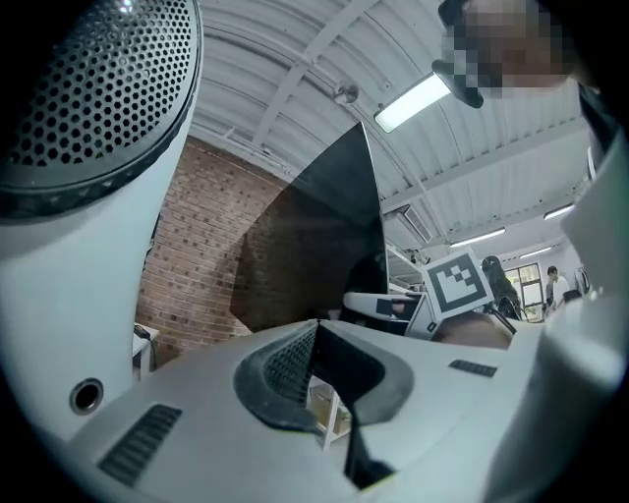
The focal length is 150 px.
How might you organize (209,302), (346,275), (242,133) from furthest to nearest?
1. (242,133)
2. (209,302)
3. (346,275)

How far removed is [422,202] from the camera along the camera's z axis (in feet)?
6.756

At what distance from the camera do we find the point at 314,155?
66.44 inches

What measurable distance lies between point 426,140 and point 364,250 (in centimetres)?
190.2

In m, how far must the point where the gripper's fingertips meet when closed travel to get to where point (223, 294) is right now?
1.235

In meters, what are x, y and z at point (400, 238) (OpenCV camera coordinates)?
(1.656, -0.230, 2.632)

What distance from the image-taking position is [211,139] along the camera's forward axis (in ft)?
3.798

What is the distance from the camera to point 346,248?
310 mm

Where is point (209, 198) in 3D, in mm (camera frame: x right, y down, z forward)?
(-938, -460, 1134)

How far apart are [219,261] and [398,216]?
240.0 centimetres

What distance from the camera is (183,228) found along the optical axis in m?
0.963

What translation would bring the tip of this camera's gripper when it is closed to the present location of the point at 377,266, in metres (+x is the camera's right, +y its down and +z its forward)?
(0.102, -0.024, 0.136)

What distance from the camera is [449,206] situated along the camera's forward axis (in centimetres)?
195.9

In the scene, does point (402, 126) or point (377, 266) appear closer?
point (377, 266)

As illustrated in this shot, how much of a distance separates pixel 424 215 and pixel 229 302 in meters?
3.142

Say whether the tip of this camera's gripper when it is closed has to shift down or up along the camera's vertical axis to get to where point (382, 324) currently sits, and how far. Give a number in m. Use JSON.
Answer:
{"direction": "down", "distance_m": 0.051}

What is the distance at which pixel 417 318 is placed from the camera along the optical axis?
0.444ft

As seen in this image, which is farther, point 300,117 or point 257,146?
point 257,146

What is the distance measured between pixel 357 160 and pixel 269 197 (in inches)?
53.01

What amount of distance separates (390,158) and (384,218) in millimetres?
988

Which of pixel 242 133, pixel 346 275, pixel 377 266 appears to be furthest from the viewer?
pixel 242 133

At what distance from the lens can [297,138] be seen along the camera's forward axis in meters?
1.483

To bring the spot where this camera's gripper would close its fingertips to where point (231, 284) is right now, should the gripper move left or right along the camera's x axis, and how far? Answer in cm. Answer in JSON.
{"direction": "left", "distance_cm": 68.9}

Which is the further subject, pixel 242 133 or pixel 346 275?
pixel 242 133

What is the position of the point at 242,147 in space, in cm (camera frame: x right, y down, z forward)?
(-73.4, -104.1, 124.8)

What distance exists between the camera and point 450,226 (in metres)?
2.390

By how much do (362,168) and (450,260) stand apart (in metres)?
0.294
